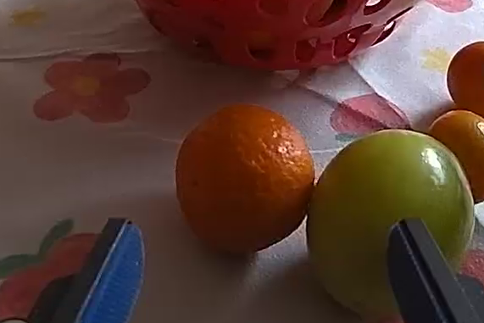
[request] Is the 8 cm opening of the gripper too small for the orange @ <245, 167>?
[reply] nope
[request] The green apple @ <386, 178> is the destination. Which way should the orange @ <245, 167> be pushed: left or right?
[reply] right
